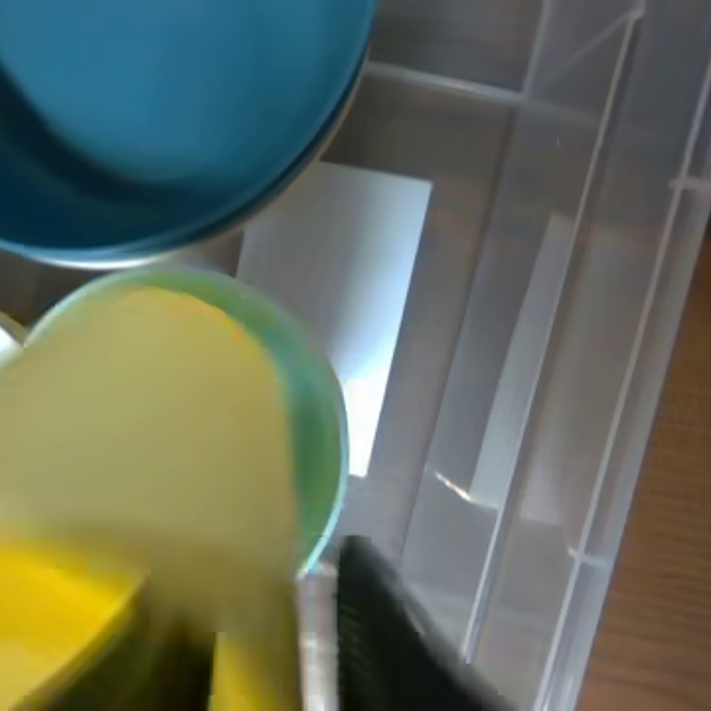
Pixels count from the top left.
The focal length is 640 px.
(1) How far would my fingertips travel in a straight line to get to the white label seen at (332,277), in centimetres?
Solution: 18.6 cm.
